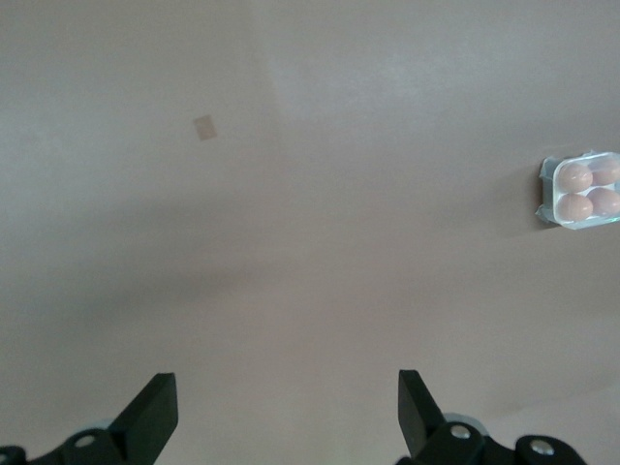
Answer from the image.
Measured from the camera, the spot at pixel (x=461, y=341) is 62.5 centimetres away.
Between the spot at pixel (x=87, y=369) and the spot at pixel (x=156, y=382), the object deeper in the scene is the spot at pixel (x=87, y=369).
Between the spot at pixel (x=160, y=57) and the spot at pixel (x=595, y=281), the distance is 74.7 centimetres.
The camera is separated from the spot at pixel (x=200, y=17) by 46.5 centimetres.
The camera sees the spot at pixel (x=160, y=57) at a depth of 47.1 centimetres.
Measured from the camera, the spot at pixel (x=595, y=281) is 62.4 centimetres away.
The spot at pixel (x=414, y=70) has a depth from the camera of 50.8 centimetres.
